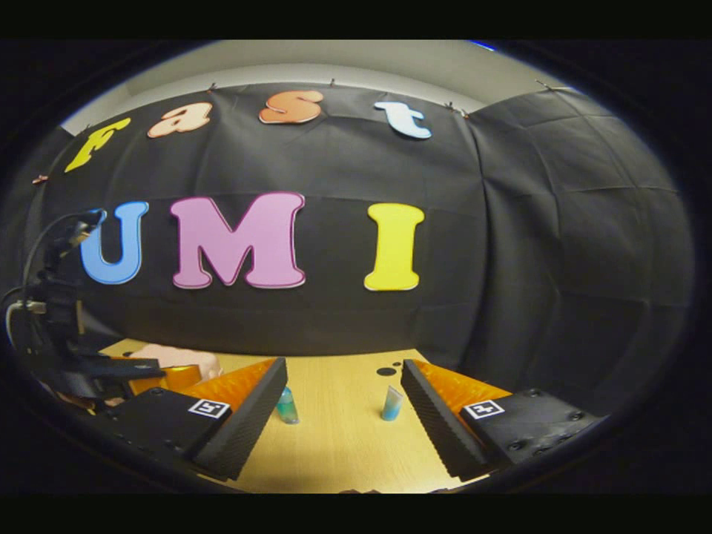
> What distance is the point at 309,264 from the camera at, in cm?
65.0 cm
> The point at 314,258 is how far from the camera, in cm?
65.3 cm
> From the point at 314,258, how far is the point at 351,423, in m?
0.492 m
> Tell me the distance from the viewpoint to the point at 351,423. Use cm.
41.0 cm
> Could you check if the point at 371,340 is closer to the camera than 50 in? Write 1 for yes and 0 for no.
1
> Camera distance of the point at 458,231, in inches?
30.7 in
